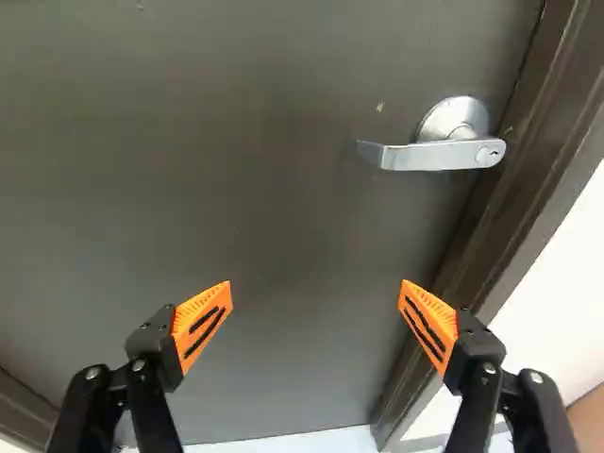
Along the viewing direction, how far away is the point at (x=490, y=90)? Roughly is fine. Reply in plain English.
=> Around 0.25 meters.
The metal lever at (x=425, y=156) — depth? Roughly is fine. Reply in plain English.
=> 0.21 meters.
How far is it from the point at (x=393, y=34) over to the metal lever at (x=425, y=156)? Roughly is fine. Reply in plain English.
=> About 0.12 meters apart.
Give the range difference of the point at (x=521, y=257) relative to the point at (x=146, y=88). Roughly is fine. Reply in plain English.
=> Depth difference is 0.06 meters.
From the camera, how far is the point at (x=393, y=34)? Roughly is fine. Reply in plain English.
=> Somewhere near 0.21 meters.
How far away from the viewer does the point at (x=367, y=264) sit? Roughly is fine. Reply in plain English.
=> It's about 0.38 meters away.
